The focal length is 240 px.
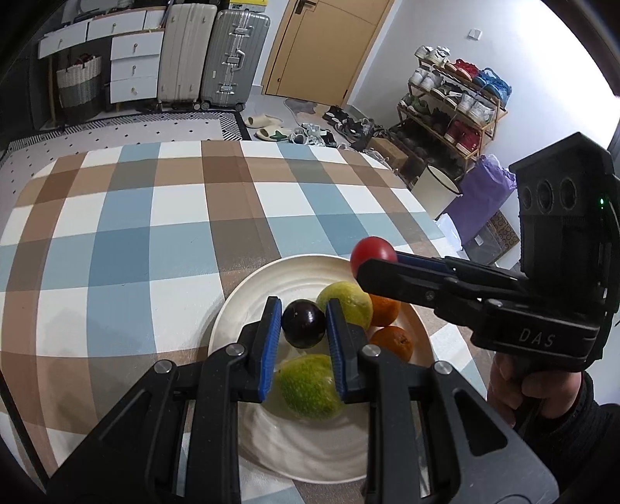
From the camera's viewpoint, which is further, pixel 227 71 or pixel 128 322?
pixel 227 71

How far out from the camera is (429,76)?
4.081 feet

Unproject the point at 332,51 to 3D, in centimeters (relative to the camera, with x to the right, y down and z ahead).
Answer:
(30.5, -201.4, 189.6)

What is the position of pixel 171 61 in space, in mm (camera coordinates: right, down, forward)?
(-959, -1312, 1145)

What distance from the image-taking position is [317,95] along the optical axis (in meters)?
2.324

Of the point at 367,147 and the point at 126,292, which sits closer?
the point at 126,292

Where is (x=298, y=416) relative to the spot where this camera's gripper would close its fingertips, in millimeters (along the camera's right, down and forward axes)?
(-4, 93, 11)

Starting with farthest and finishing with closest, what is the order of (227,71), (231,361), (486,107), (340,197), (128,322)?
(227,71) → (486,107) → (340,197) → (128,322) → (231,361)

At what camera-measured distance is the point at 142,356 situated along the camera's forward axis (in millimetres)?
151

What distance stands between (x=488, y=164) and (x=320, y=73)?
1.936m

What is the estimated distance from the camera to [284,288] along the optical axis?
0.230 metres

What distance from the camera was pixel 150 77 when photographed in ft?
3.851

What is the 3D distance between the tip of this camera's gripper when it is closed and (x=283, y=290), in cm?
10.0

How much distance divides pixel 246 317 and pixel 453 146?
166.8 centimetres

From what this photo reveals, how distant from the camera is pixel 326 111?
227.5 centimetres

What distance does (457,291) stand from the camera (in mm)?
102

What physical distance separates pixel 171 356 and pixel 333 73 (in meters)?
2.806

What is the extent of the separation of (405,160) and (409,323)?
5.284ft

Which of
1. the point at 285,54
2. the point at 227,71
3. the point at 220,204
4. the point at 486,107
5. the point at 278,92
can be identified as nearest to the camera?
the point at 220,204

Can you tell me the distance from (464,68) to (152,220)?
1.901 m

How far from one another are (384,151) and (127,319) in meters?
1.717

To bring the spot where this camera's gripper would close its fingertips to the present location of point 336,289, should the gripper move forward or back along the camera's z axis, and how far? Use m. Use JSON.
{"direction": "forward", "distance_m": 0.071}

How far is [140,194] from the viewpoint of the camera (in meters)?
0.255

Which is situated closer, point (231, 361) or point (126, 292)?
point (231, 361)

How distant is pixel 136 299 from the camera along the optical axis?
180 millimetres

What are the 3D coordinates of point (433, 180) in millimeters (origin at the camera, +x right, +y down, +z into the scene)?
(772, -374, 1235)

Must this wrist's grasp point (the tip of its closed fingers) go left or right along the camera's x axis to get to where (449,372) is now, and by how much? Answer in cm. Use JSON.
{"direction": "right", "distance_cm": 4.5}
